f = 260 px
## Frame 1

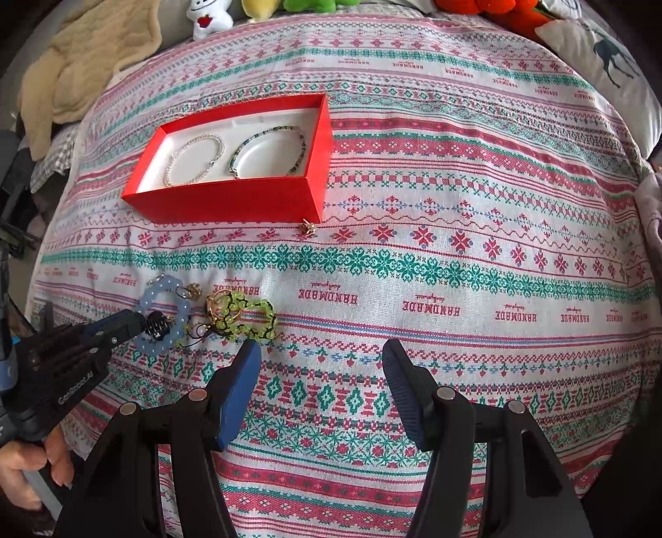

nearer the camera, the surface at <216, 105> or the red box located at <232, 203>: The red box located at <232, 203>.
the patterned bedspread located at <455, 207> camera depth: 17.8 centimetres.
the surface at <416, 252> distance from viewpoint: 16.7 centimetres.
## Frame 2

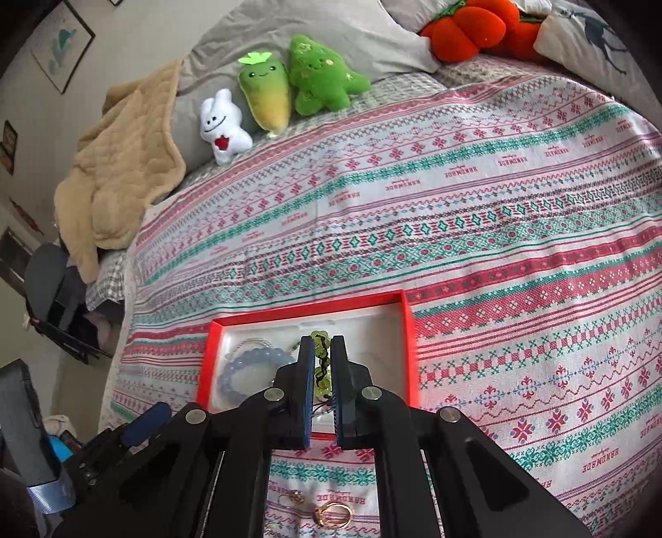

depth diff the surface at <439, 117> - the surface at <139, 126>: -33.9 centimetres.
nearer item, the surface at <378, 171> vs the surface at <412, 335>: The surface at <412, 335>.
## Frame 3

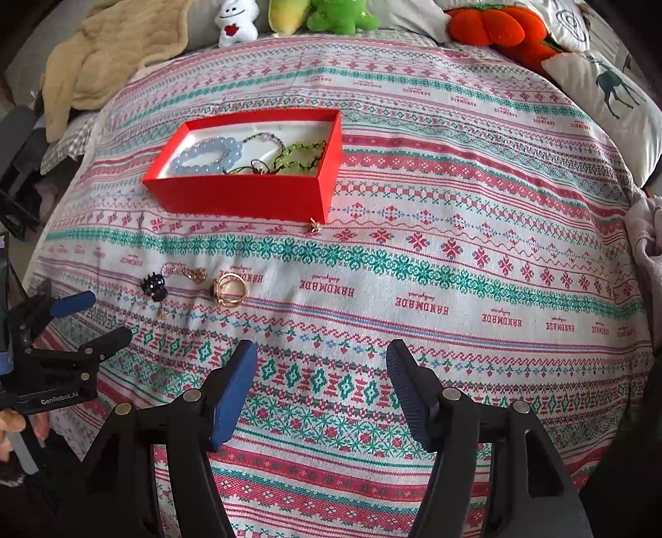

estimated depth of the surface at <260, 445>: 13.9 centimetres.
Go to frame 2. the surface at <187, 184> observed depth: 64.7 centimetres.
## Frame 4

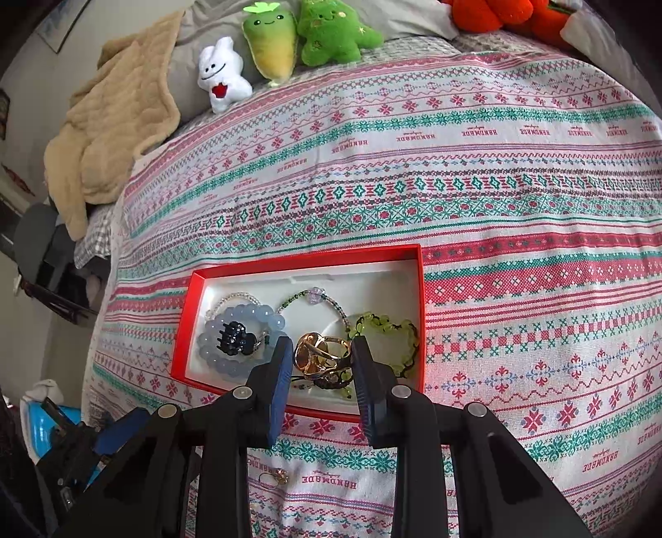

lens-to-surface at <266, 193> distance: 26.6 centimetres.
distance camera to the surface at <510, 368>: 12.7 centimetres.
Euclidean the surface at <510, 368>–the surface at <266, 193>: 28.0 centimetres.
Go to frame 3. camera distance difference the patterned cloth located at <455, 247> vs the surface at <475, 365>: 2.5 centimetres.
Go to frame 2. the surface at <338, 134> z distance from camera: 32.5 centimetres.
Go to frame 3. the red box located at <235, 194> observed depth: 19.5 centimetres.
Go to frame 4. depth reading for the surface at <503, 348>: 13.4 centimetres.
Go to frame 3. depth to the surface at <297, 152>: 20.1 centimetres.
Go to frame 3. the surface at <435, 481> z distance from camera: 4.2 centimetres.
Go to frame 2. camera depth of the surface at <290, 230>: 32.0 centimetres.
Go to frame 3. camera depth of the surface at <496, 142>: 23.8 centimetres.
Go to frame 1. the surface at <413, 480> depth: 12.1 centimetres.
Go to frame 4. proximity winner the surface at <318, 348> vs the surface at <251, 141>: The surface at <318, 348>.
